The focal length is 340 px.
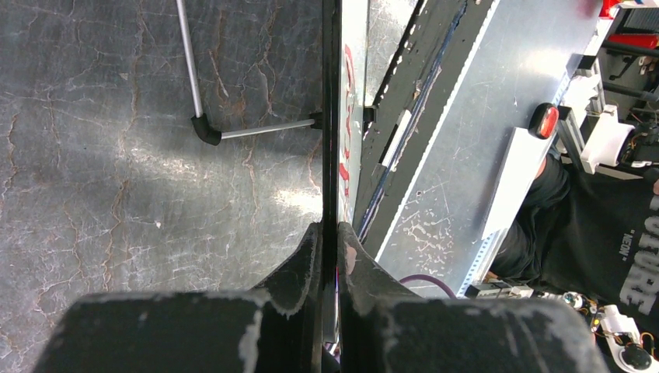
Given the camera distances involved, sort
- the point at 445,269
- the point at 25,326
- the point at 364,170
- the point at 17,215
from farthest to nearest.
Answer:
the point at 445,269 → the point at 364,170 → the point at 25,326 → the point at 17,215

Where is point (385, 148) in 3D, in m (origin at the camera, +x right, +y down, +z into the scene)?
(0.058, -0.045, 0.388)

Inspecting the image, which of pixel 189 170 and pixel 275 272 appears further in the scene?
pixel 189 170

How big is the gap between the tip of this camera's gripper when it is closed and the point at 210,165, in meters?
0.150

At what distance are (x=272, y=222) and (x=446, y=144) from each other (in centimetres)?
27.7

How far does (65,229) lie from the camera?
0.213m

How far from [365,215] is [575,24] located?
560 mm

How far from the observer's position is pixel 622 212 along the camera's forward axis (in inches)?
34.45

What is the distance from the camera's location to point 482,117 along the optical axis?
507 mm

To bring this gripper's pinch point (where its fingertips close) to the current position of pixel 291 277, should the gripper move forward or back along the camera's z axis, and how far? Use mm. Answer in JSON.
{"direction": "back", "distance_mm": 63}

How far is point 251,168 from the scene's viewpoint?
11.17 inches

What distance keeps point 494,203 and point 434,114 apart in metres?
0.309

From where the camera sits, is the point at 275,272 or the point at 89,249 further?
the point at 89,249

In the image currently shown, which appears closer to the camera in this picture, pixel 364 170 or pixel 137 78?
pixel 137 78

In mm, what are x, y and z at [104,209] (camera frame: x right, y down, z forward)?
(-154, 15, 223)

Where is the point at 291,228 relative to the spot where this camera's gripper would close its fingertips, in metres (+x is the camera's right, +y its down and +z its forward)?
(-0.042, 0.022, 0.189)

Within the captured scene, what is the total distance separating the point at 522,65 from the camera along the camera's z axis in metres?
0.533

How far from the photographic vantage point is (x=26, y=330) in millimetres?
219

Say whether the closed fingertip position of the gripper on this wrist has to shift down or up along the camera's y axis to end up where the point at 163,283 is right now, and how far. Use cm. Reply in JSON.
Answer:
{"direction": "down", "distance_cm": 5.9}

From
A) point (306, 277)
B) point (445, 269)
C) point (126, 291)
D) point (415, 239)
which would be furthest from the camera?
point (445, 269)

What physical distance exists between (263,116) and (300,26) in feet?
0.251

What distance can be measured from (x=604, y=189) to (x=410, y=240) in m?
0.760

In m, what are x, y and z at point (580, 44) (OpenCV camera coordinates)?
(0.485, -0.283, 0.658)

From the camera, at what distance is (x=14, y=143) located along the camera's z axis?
0.599 ft

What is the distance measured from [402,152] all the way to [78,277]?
33.3cm

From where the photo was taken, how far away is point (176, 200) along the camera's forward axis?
0.253 m

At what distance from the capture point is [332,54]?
0.318 ft
